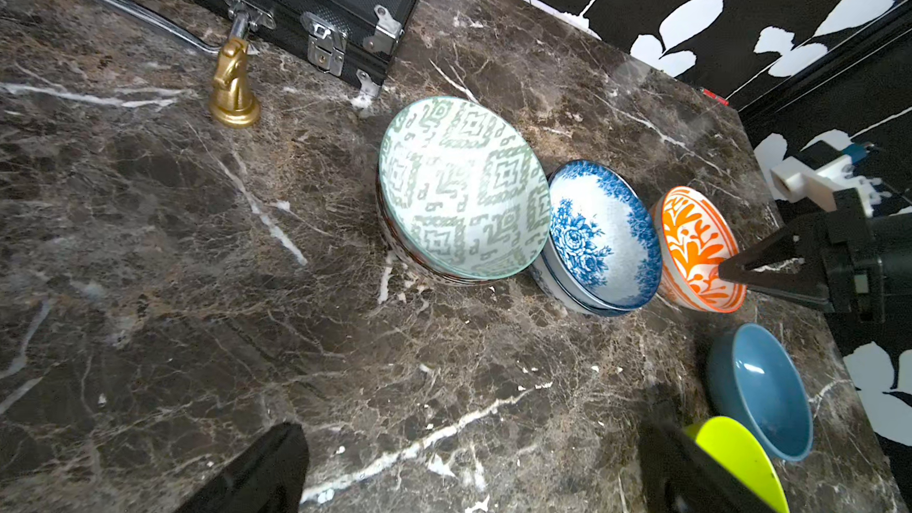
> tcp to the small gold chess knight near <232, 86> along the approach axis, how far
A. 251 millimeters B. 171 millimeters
B.
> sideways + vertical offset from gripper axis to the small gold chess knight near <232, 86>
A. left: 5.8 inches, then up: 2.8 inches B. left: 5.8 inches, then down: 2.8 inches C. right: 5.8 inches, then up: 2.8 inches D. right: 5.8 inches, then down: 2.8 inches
A.
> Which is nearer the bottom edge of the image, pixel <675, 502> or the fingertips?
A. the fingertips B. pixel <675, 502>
B.
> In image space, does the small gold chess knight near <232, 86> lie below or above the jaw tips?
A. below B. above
B.
